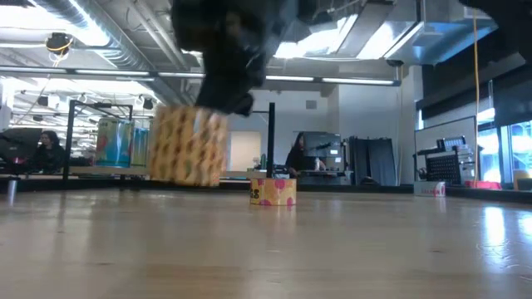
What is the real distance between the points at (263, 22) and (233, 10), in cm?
3.1
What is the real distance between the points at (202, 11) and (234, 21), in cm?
2.8
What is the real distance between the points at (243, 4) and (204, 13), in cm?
4.4
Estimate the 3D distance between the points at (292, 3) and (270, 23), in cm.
11.6
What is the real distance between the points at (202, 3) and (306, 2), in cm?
15.7
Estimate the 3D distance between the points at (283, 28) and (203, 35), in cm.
8.8
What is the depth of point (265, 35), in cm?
21.9
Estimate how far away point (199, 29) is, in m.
0.287
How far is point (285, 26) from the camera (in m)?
0.309
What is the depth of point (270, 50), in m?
0.294
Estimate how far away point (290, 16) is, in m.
0.311
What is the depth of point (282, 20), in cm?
29.1
